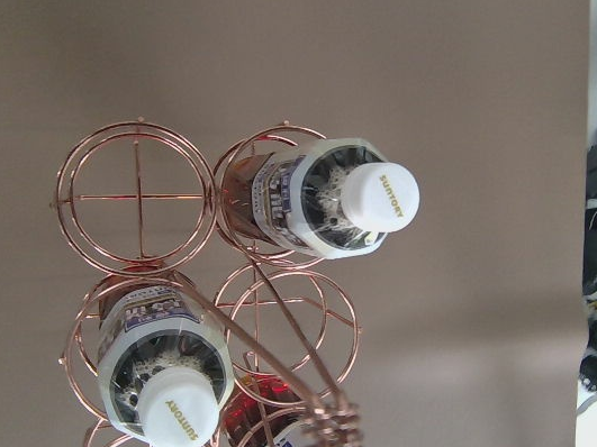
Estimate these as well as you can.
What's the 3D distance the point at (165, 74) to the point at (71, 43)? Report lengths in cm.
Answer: 8.3cm
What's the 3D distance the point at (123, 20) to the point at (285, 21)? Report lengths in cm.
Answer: 15.1cm
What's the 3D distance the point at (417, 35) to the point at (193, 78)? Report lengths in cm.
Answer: 24.1cm
